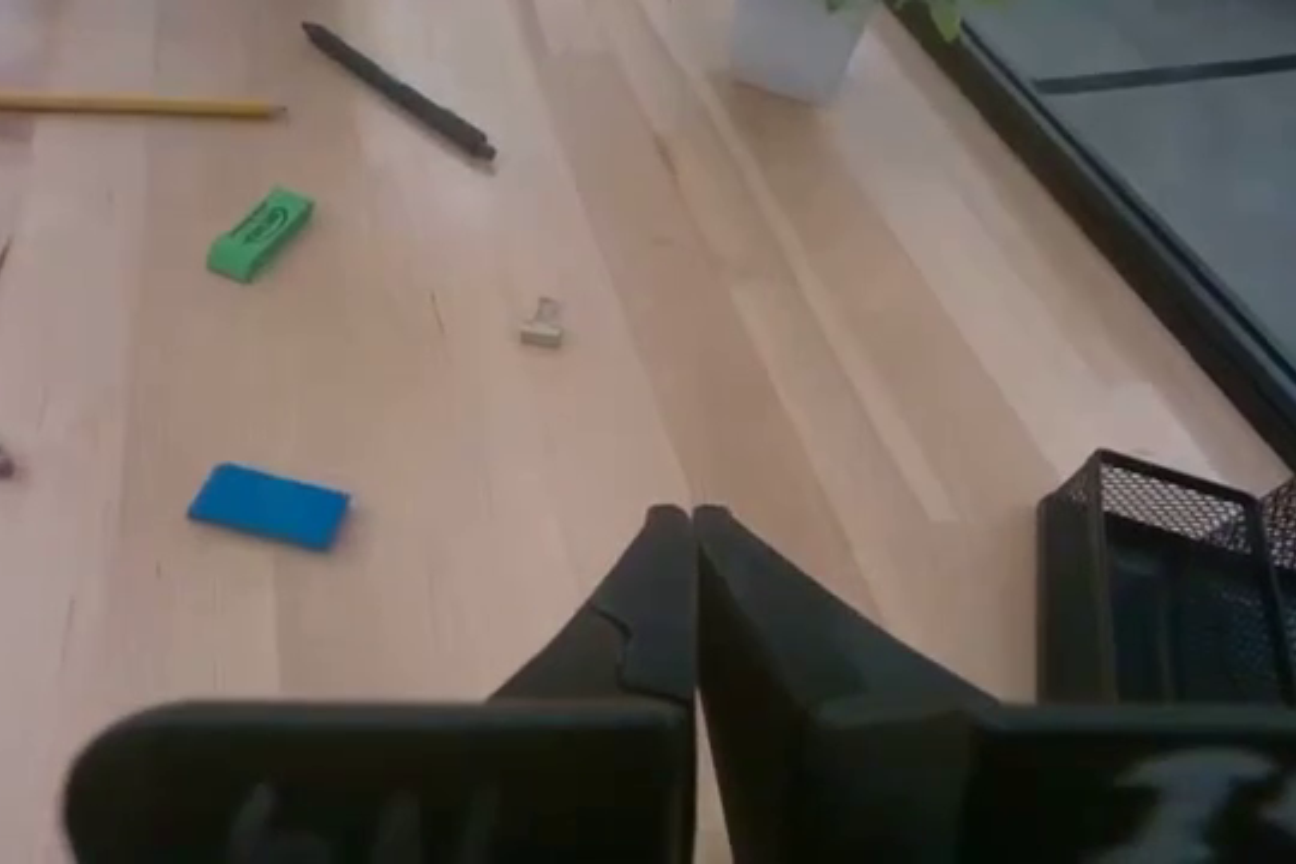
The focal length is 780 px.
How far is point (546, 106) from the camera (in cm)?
39.8
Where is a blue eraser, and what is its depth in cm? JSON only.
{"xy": [270, 502], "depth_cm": 25.3}
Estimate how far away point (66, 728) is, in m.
0.21
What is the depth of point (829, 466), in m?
0.29
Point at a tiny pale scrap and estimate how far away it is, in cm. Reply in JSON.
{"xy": [543, 322], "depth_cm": 31.3}
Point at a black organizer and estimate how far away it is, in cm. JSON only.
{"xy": [1191, 589], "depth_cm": 25.1}
